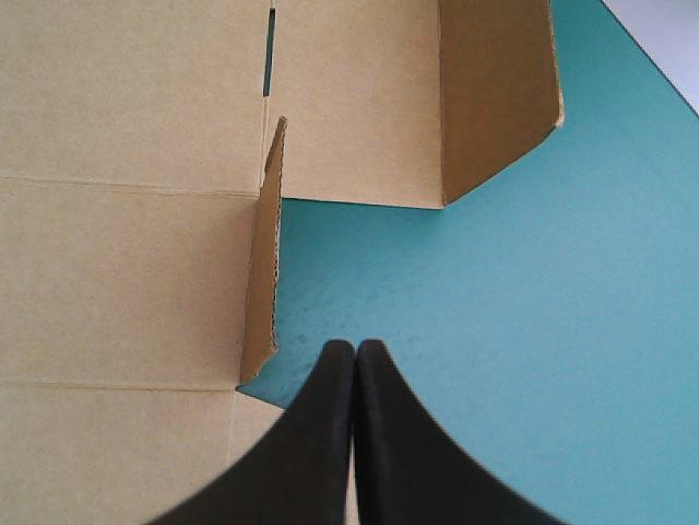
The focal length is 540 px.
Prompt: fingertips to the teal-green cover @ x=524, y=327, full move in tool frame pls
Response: 3.6 inches to the right; 2.9 inches down; 5.8 inches forward

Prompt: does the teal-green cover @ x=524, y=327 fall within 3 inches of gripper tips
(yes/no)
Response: No

